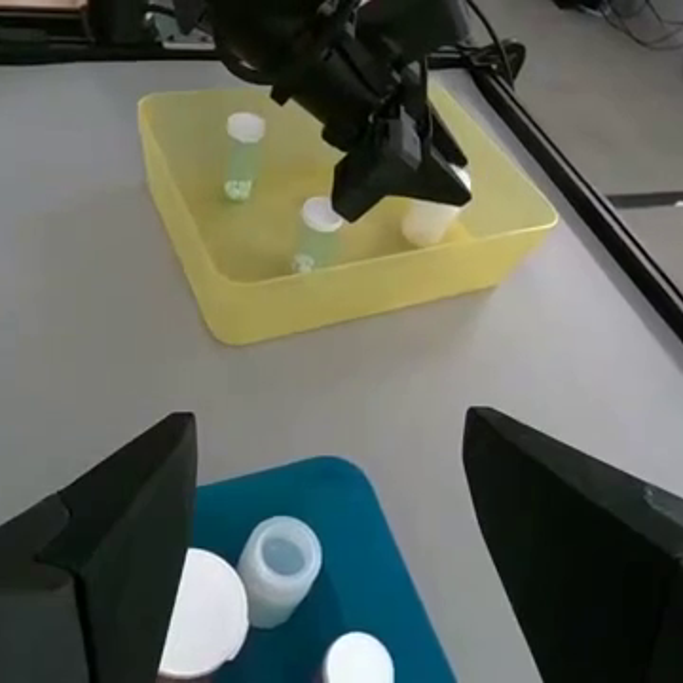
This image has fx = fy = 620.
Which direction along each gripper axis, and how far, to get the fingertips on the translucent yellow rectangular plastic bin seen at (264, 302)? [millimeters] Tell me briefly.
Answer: It's 23mm left, 51mm down and 247mm forward.
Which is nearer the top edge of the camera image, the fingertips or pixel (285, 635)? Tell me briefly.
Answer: The fingertips are nearer the top of the camera image than pixel (285, 635).
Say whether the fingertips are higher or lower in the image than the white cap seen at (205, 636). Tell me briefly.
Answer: The fingertips are higher in the image.
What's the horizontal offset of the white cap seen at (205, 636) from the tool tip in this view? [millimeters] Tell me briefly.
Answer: Just about 39mm left.
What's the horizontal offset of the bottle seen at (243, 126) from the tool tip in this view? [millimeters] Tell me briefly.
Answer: Just about 40mm left.
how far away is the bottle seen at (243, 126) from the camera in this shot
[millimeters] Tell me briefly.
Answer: Its depth is about 429mm.
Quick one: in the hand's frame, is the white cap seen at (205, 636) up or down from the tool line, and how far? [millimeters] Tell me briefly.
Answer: 122mm down in the wrist view.
